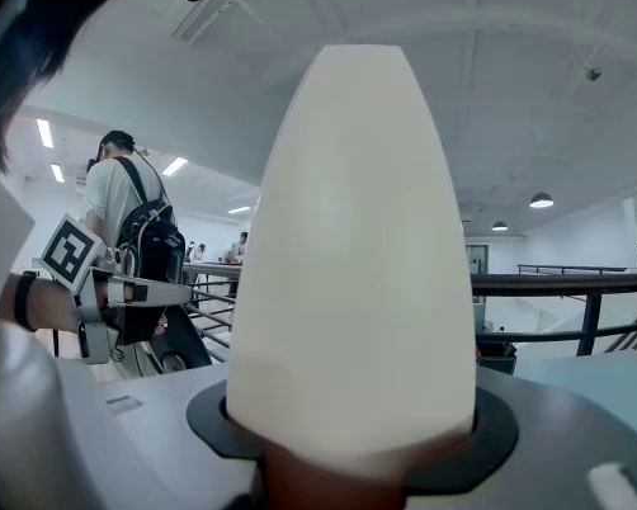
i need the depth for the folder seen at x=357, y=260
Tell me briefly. About 0.05 meters from the camera.
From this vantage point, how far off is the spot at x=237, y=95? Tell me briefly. I'd say 2.04 meters.
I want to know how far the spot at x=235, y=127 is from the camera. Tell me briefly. Depth: 2.22 meters.
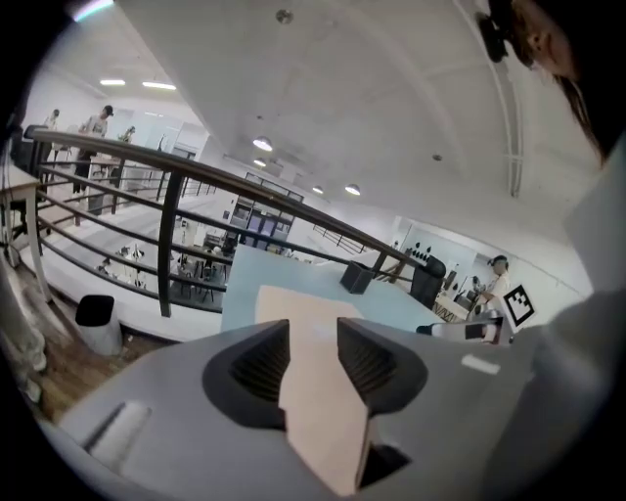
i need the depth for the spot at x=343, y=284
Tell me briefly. About 0.62 meters from the camera.
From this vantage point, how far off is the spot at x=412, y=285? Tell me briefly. I'd say 1.23 meters.
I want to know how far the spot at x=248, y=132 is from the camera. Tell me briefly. Depth: 3.91 meters.
